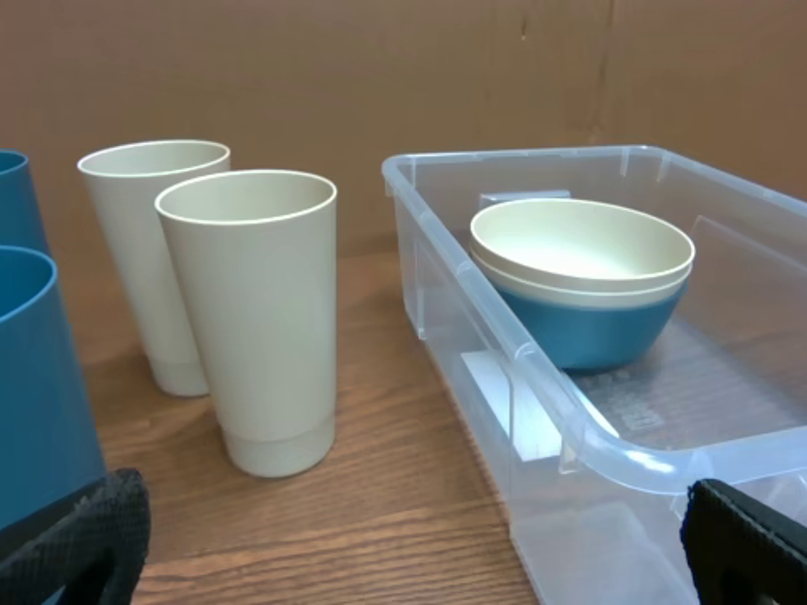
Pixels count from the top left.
Q1. left/right distance from the fingertips to the blue bowl @ (592,338)
A1. right 120 mm

Q2. How far is it, along the gripper's heading, from the fingertips to the blue bowl @ (592,338)?
A2. ~261 mm

